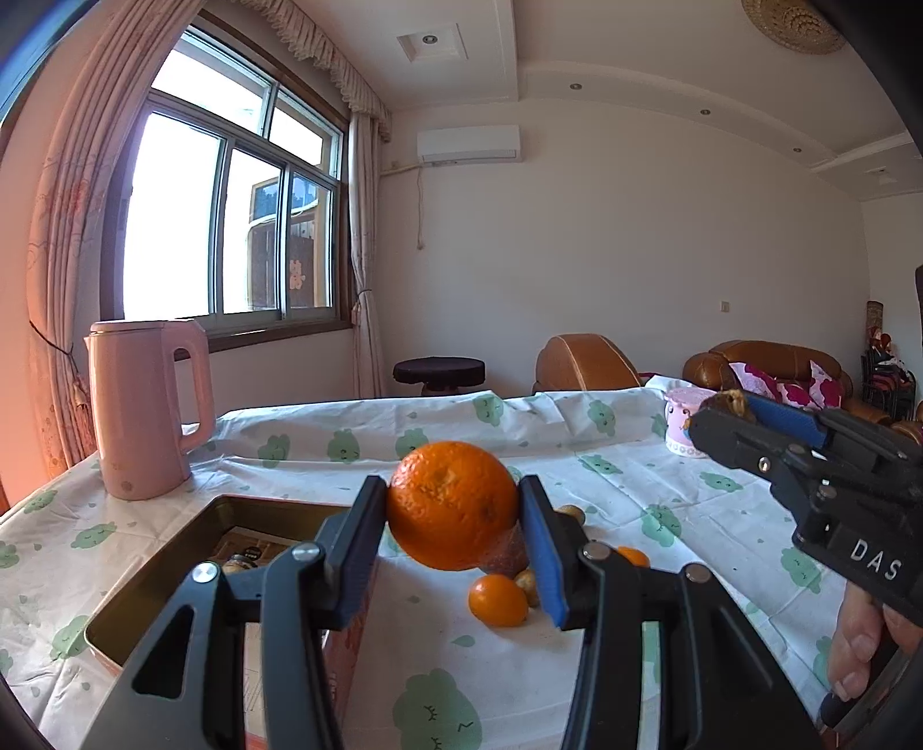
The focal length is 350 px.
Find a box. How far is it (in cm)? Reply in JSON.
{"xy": [267, 524], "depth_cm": 26.5}
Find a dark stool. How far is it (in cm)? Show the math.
Position in the image: (440, 376)
Edge pixels: (394, 377), (484, 374)
Size in pixels = √((484 − 394)² + (377 − 374)²) = 90 px
Actual size ≈ 56.4 cm
Distance = focal length × actual size / size in pixels = 350 × 56.4 / 90 = 219.3 cm
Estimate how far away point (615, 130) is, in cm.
200.2
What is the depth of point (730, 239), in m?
2.020
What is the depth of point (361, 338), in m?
2.367
